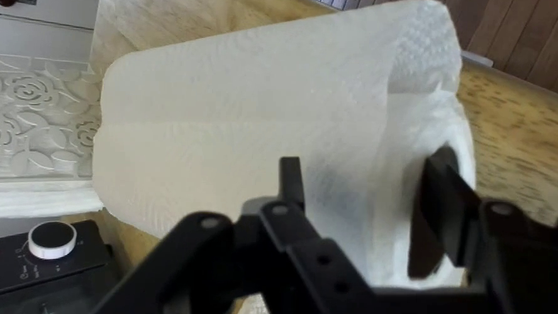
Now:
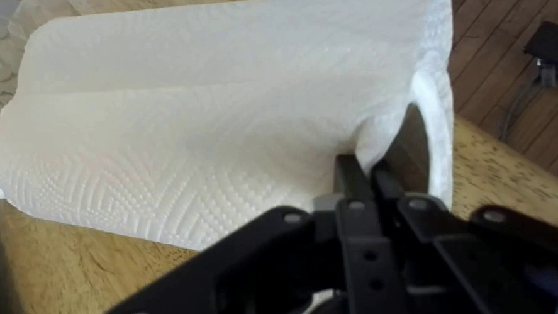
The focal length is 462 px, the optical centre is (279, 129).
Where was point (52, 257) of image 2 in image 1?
[151, 244]
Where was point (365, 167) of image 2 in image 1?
moved
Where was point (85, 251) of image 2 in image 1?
hidden
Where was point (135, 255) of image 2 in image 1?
hidden
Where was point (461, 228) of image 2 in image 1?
on the gripper
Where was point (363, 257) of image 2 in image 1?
on the gripper
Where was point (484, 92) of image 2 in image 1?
out of view
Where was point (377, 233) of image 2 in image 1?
on the gripper
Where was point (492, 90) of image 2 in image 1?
out of view
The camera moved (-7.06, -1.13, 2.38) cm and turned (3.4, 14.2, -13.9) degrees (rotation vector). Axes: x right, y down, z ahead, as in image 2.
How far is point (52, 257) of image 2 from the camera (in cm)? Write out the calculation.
Same point in image 1: (151, 244)
Lens distortion: small
With the camera's turn undone = (151, 244) rotated by (-3.4, -14.2, 13.9) degrees = (-19, 235)
Disparity in x = -19 - 52 = -71 px
Pixels from centre = -19 - 279 = -298 px
Depth = (focal length * move right - pixels from centre * move ahead) / disparity = (462 * (-7.06) - (-298) * 2.38) / (-71) = (-3261.72 - (-709.24)) / (-71) = -2552.48 / (-71) = 36.0 cm
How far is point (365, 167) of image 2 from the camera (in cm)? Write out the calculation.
Same point in image 1: it moved, so can't triangulate
Estimated depth ~ 15.8 cm
